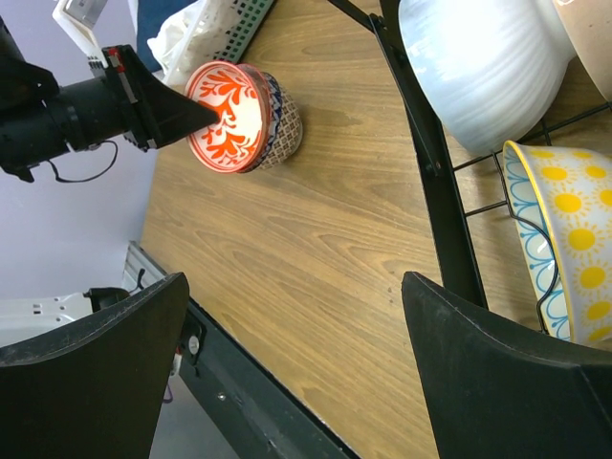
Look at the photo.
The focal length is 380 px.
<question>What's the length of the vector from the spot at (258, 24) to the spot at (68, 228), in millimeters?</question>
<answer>about 561 mm</answer>
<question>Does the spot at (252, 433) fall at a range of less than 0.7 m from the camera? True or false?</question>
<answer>true</answer>
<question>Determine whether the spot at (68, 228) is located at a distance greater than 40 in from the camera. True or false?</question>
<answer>false</answer>
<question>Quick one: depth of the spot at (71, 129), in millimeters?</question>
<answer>about 339 mm</answer>
